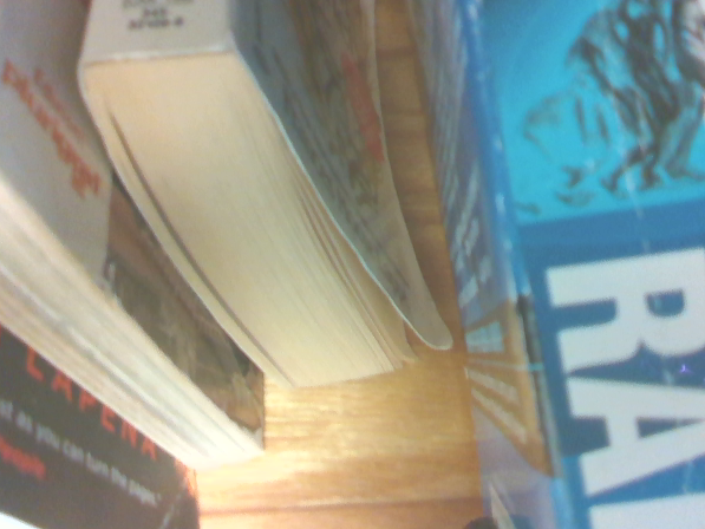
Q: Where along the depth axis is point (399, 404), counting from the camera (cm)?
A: Approximately 18.1 centimetres.
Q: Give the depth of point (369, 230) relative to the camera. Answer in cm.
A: Approximately 15.6 centimetres.
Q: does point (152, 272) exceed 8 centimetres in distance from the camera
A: Yes.
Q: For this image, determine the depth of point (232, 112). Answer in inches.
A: Approximately 4.2 inches.
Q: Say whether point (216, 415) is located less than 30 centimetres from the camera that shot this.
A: Yes.
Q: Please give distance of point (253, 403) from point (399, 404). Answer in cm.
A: Approximately 3.7 centimetres.
